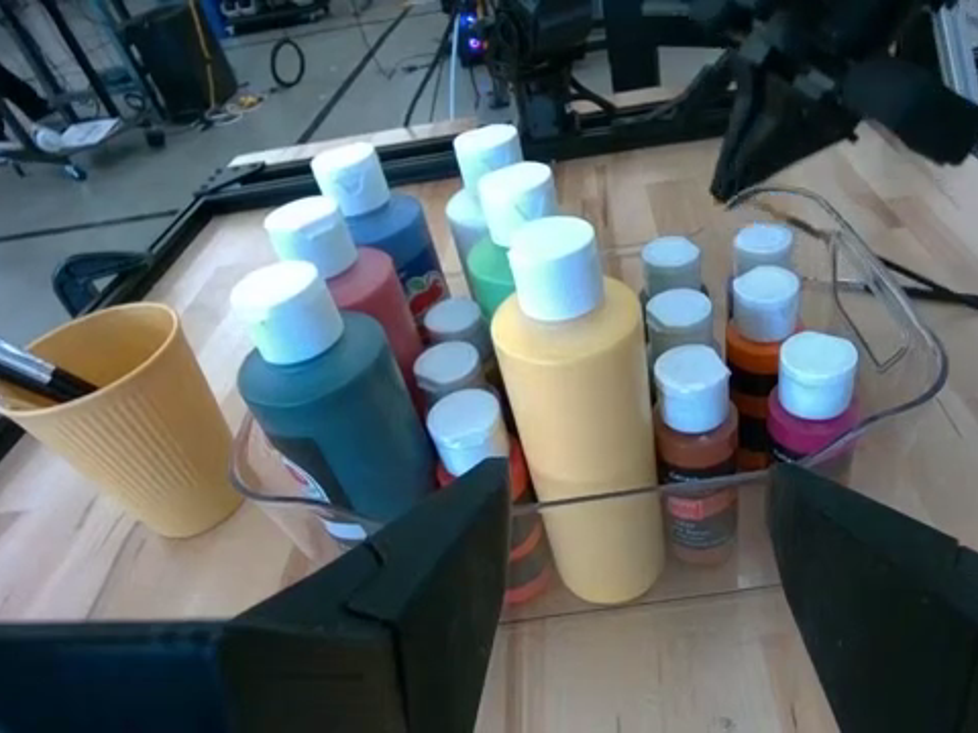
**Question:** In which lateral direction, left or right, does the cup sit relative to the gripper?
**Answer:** To line up with the cup, the gripper must shift left.

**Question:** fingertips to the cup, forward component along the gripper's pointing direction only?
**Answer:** The forward distance from the fingertips along the approach axis to the cup is 17.8 cm.

